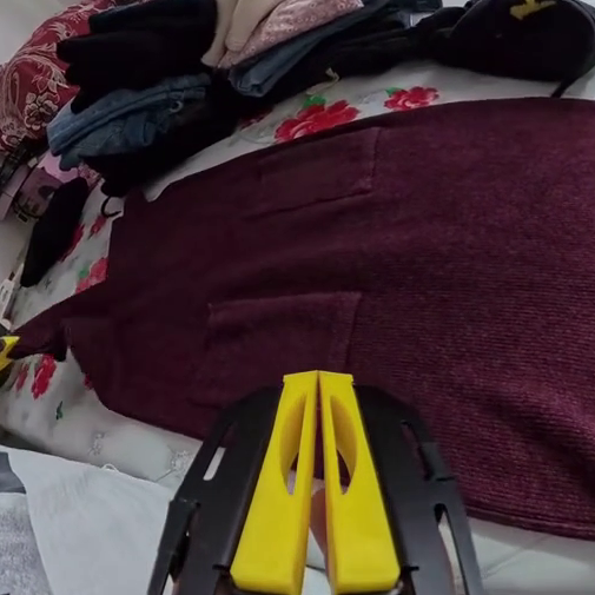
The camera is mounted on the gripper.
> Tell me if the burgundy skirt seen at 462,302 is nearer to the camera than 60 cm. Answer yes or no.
Yes.
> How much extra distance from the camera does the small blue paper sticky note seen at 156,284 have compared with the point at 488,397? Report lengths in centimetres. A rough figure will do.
Not found.
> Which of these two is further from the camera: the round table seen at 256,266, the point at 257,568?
Can't see any round table.
